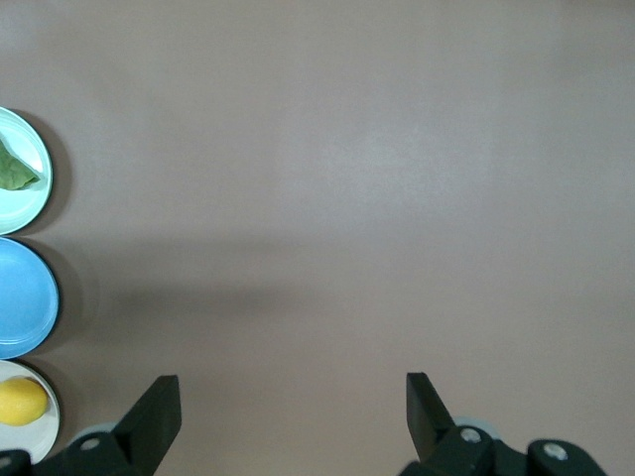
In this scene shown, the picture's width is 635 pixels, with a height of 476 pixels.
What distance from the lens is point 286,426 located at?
64.0 centimetres

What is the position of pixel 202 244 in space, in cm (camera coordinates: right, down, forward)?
(-18.6, 0.8, 61.0)

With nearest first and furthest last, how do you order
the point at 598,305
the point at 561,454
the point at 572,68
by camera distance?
the point at 561,454 → the point at 572,68 → the point at 598,305

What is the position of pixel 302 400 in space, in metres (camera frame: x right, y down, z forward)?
(-0.030, 0.267, 0.635)

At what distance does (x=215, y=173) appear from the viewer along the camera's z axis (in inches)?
23.58

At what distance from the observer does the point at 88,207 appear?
0.60 metres

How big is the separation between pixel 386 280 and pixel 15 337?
1.985ft

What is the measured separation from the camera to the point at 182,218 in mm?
606

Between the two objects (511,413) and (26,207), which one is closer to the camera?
(26,207)

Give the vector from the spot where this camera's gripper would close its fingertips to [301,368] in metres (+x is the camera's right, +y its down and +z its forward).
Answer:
(-0.020, 0.152, 0.466)

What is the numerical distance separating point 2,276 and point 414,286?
2.154ft

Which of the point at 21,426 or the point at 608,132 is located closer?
the point at 608,132

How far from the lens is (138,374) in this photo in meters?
0.63

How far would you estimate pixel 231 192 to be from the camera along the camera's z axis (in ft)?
1.98

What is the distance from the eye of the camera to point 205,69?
58.3 cm

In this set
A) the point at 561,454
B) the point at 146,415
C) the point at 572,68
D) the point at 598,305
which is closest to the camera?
the point at 561,454

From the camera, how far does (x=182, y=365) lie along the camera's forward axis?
2.067ft

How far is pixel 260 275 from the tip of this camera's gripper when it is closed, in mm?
459

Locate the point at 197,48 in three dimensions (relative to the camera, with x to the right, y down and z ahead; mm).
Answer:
(-185, -291, 579)

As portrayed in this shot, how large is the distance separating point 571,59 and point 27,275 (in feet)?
2.99

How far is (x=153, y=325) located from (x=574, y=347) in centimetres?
69.3

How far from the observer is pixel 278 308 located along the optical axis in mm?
620

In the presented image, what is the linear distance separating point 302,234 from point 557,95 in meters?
0.45

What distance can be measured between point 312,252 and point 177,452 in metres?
0.41

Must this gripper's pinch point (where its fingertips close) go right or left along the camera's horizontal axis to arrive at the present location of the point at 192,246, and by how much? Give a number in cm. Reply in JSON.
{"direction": "left", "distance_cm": 19.1}

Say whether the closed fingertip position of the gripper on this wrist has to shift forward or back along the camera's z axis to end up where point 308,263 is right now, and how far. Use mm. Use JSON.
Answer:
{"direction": "forward", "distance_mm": 449}

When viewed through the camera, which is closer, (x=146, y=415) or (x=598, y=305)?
(x=146, y=415)
